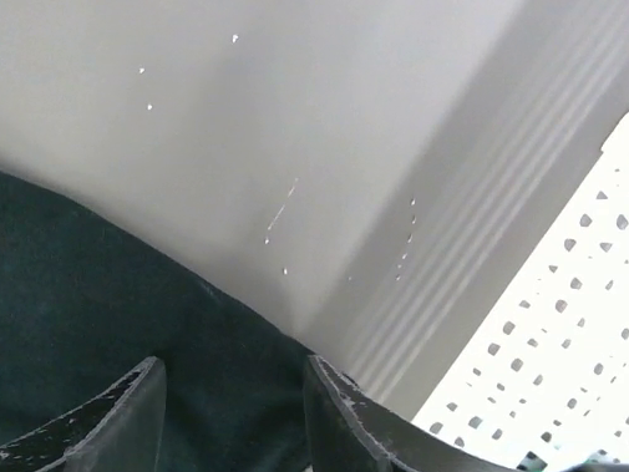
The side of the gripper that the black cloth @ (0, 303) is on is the left.
